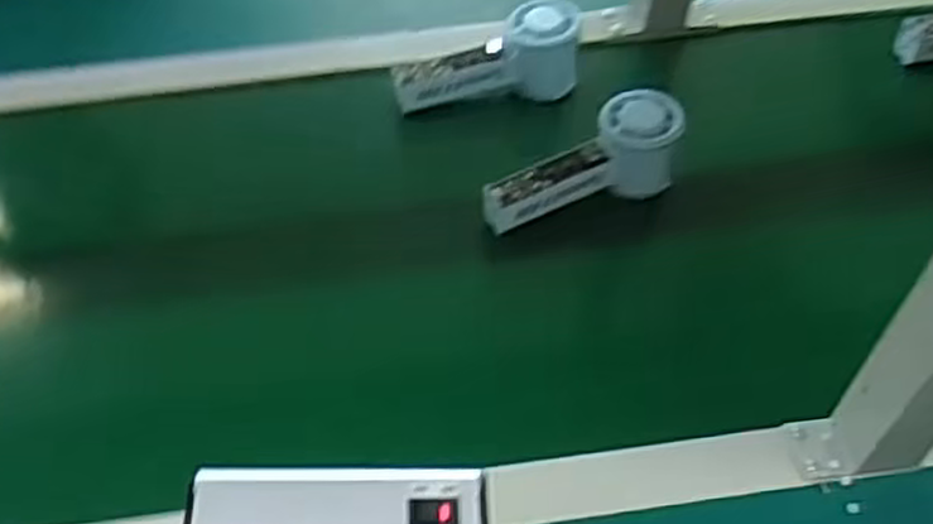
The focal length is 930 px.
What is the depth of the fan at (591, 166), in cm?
68.1
